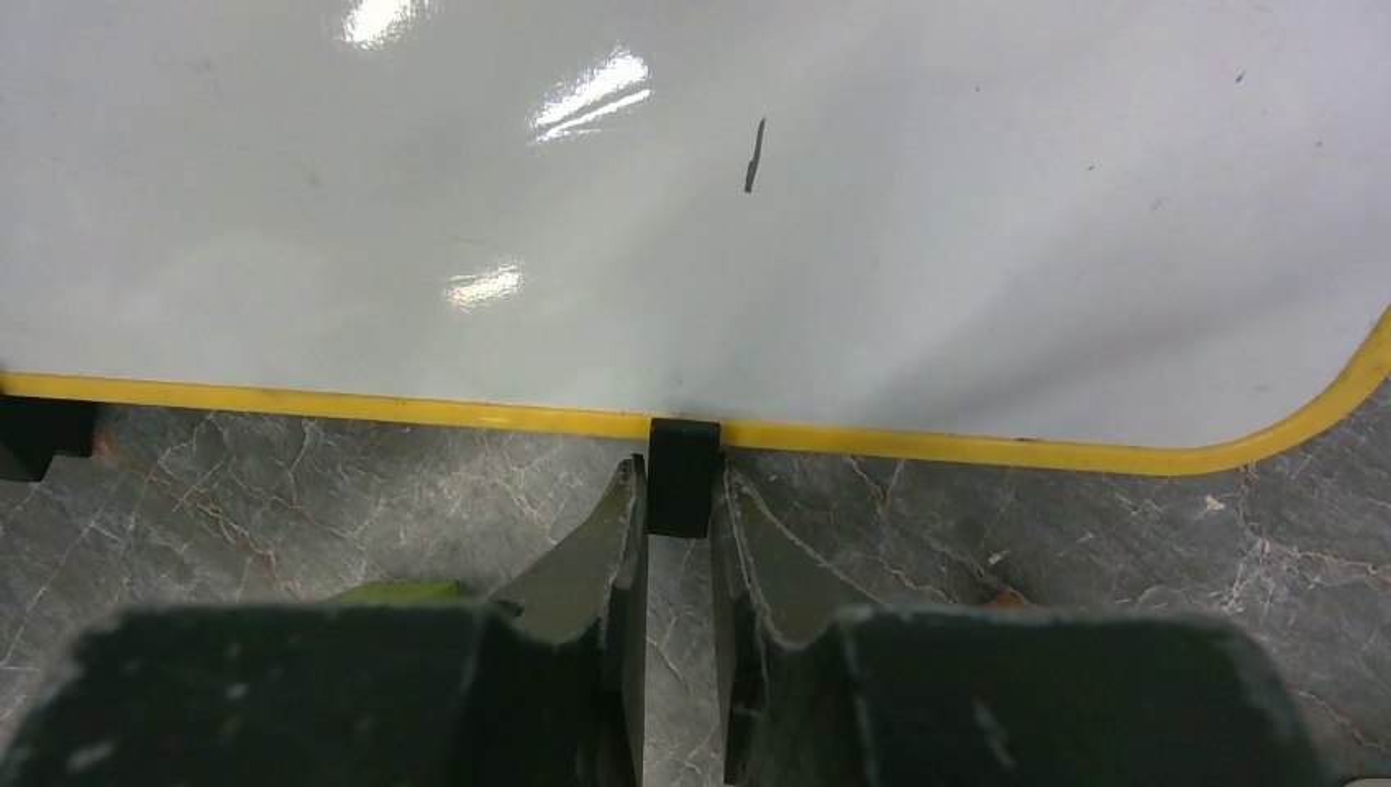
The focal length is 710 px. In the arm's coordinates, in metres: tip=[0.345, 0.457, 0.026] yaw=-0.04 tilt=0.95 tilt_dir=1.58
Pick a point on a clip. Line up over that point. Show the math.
Clip: pixel (681, 451)
Going straight down, the gripper lands at: (684, 475)
Error right in the picture ≈ 0.001 m
Error up in the picture ≈ 0.005 m
Picture right, in the arm's axes = (cos(yaw), sin(yaw)) = (cos(-0.04), sin(-0.04)) = (0.999, -0.040)
Picture up, in the arm's axes = (-sin(yaw), cos(yaw)) = (0.040, 0.999)
Move = error right × picture right + error up × picture up = 0.001 × (0.999, -0.040) + 0.005 × (0.040, 0.999) = (0.001, 0.005) m
New position = tip + move = (0.345, 0.457) + (0.001, 0.005) = (0.346, 0.462) m
Length of the move = √(0.001² + 0.005²) = 0.005 m
Lined up before the move (within 0.02 m)? 0.005 < 0.02, so yes
